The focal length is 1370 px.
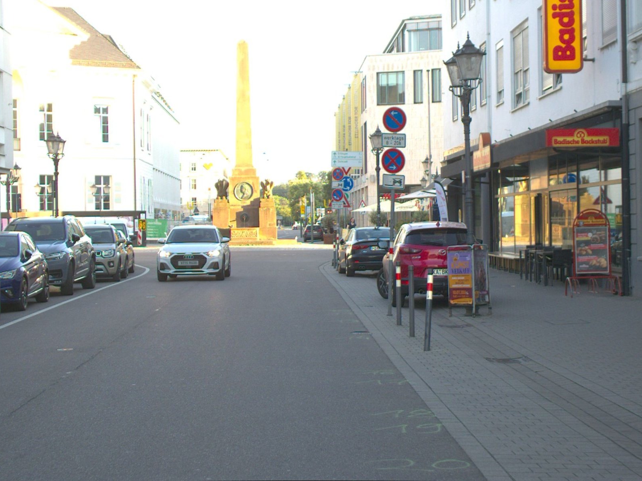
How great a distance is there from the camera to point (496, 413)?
1124cm

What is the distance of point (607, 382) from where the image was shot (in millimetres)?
13425

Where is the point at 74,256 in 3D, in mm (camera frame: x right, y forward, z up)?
(-5287, 29436, -346)

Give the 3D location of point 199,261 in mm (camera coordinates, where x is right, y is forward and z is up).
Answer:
(-3160, 35782, -542)

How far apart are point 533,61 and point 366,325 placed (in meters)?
19.3

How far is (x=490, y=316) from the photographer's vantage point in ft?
73.0

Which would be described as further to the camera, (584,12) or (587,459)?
(584,12)

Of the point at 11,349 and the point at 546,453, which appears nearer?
the point at 546,453

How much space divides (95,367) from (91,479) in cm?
672

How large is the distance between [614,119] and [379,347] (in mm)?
11026

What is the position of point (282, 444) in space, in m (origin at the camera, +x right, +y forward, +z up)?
(-0.26, 9.53, -1.41)

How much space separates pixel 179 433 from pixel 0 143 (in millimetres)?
41647

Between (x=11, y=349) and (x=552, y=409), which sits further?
(x=11, y=349)

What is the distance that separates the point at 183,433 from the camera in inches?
397

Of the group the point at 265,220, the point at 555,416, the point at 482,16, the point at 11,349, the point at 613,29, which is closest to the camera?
the point at 555,416

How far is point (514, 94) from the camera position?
138 ft

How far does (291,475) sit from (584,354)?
837 centimetres

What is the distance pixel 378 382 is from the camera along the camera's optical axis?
43.8ft

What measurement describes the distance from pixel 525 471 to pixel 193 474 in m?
2.08

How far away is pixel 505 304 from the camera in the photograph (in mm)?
25110

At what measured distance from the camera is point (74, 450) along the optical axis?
937cm

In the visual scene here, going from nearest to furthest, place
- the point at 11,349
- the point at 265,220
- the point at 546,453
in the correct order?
the point at 546,453, the point at 11,349, the point at 265,220

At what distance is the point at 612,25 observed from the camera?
28360mm
